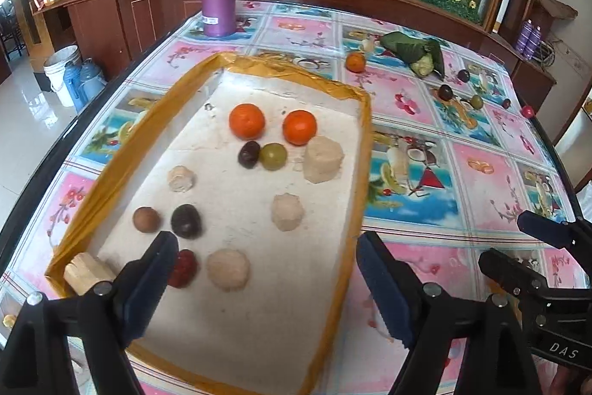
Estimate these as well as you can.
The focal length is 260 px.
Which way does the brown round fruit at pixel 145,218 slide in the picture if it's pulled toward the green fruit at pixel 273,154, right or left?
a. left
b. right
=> b
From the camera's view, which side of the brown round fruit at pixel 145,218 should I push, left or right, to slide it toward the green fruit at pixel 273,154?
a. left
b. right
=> a
